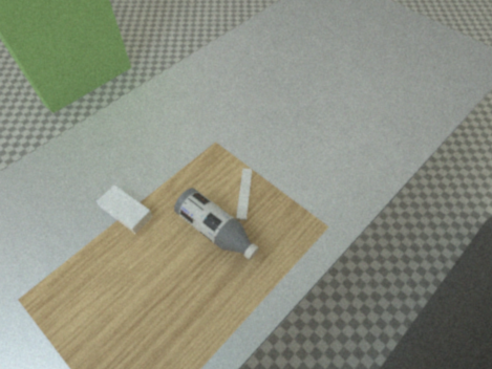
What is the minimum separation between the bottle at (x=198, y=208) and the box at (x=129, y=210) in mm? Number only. 52
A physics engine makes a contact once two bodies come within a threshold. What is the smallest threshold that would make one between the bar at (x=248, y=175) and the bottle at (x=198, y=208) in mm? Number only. 19
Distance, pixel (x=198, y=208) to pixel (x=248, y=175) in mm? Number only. 161
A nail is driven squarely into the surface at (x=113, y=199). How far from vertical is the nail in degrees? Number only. 0
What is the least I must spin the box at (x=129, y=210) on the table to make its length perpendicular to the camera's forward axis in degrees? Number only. 36
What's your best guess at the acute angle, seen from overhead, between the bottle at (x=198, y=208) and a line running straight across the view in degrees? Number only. 40
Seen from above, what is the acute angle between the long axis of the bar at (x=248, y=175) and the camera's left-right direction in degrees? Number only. 84
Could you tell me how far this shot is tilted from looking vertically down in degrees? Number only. 34
